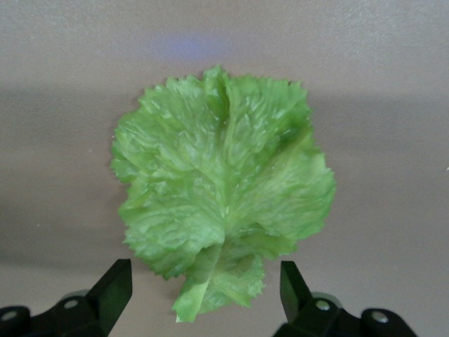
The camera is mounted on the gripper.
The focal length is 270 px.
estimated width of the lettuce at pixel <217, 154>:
11 centimetres
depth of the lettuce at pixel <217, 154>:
14 centimetres
